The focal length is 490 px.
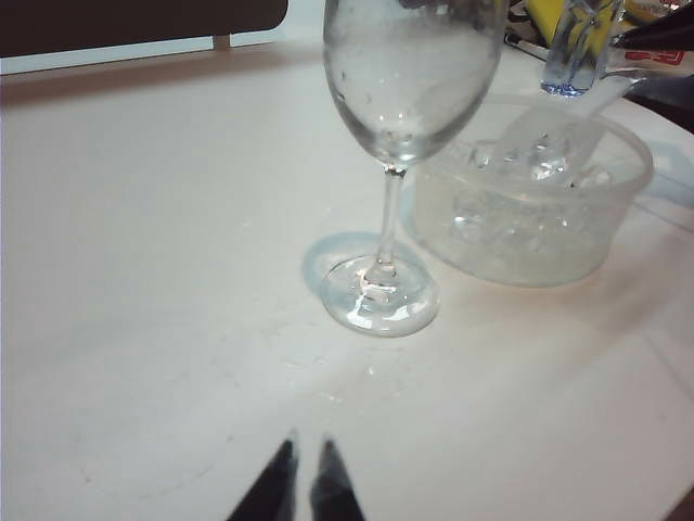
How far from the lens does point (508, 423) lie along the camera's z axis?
0.790 feet

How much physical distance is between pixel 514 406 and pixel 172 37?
2.001 feet

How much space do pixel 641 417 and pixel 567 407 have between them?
37 mm

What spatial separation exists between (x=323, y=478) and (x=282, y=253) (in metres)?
0.162

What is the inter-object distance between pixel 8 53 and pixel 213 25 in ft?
0.784

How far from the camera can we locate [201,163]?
427mm

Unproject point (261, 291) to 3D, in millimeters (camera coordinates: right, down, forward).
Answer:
(-58, 18, 304)

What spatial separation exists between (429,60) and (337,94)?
43 millimetres

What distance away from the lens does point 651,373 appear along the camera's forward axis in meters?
0.272

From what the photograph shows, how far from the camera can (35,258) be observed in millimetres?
314

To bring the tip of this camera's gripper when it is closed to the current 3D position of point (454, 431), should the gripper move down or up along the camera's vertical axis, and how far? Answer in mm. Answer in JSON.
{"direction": "down", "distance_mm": 43}

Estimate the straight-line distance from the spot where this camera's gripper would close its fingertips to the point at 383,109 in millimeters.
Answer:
156

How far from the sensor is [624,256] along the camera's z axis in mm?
359

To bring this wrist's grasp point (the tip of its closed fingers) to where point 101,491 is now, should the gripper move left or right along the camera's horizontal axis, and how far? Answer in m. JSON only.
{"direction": "left", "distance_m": 0.095}

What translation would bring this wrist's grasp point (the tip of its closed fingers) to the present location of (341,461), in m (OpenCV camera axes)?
(0.002, 0.051, 0.124)

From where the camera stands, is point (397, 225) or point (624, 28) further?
point (624, 28)

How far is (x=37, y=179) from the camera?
38.9 centimetres

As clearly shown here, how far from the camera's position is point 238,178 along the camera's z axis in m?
0.411

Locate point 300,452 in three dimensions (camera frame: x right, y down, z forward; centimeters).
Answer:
(-2.5, 8.5, 22.2)

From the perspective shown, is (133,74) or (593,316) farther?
(133,74)

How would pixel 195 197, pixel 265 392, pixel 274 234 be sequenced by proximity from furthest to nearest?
pixel 195 197 > pixel 274 234 > pixel 265 392

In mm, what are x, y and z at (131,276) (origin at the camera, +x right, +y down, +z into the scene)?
(-139, 9, 307)

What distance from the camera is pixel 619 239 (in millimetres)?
375

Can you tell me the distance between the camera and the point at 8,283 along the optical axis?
0.966 feet

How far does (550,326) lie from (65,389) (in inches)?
10.42

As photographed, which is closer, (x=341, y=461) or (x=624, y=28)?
(x=341, y=461)

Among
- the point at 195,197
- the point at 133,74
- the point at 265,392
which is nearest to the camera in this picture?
the point at 265,392
